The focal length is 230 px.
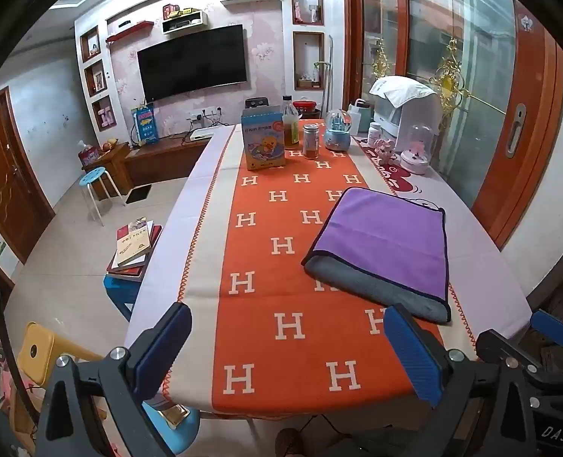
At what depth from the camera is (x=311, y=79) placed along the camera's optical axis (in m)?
1.96

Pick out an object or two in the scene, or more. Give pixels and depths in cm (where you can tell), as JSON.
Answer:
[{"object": "purple towel", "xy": [388, 236], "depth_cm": 46.8}, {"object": "jar", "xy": [310, 141], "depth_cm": 71.1}, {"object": "white appliance", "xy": [403, 109], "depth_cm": 65.7}, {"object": "snow globe", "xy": [338, 129], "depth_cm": 76.2}, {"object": "table", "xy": [486, 271]}, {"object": "blue carton", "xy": [264, 139], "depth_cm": 65.0}]

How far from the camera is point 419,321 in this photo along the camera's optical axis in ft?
1.06

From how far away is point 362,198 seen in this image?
572mm

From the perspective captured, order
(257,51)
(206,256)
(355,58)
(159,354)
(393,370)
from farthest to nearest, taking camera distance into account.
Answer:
(257,51) > (355,58) > (206,256) > (393,370) > (159,354)

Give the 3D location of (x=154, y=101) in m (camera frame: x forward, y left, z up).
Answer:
(1.976, 1.383, 1.399)

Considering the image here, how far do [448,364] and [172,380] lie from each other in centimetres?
36.4

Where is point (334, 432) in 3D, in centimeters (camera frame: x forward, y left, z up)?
(68.3, -22.6, -87.0)

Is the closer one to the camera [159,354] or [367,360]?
[159,354]

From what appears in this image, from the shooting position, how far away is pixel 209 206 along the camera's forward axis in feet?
1.92

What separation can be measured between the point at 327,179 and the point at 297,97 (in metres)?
1.80

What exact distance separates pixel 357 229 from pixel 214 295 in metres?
0.33

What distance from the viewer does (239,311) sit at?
1.198ft

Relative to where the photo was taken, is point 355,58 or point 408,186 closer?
point 408,186

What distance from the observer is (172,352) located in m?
0.09

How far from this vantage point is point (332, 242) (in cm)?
46.3

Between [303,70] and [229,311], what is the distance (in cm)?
231.0

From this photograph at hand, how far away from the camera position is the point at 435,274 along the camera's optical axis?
0.39m
